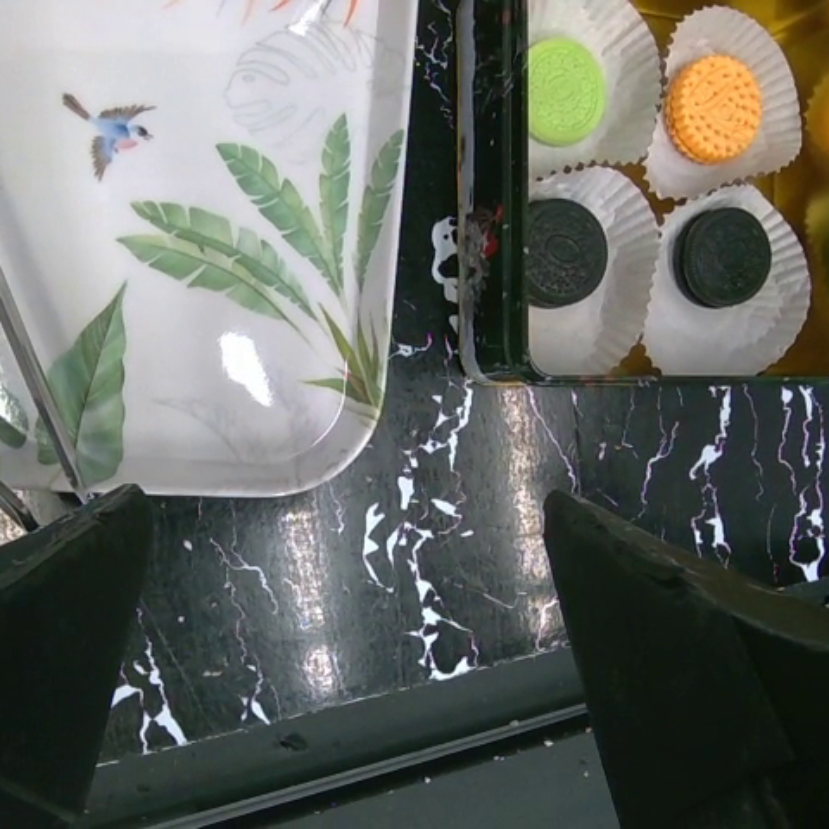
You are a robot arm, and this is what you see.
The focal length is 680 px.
**Were the photo reflected across its vertical midline, where would the cookies end up, left or right?**
left

**If a text caption were centered exactly between the cookies and the green cookie at <567, 92>, on which side of the caption would the cookies be: right or left?**
right

**If you average the pixel positions of the orange cookie at <712, 107> and the green cookie at <567, 92>, is the result to the left or right of the orange cookie at <712, 107>?**
left

**Using top-left origin pixel coordinates, which of the cookies or the orange cookie at <712, 107> has the maximum vertical coordinate?**
the cookies

